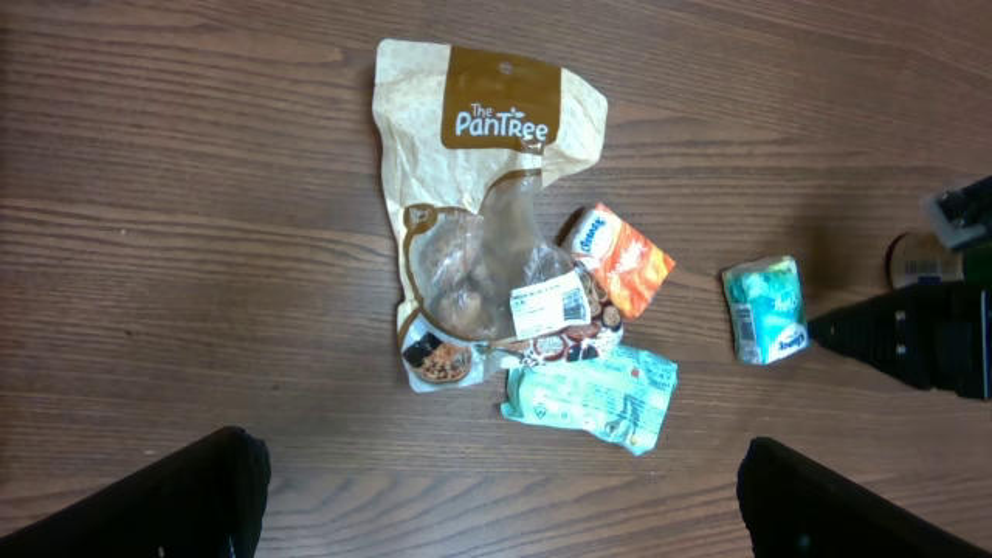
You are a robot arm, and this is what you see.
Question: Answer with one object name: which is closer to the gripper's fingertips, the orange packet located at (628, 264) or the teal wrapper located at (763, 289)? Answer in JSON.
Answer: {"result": "orange packet"}

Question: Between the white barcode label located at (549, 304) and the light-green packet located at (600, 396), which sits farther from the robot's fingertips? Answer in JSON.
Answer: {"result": "light-green packet"}

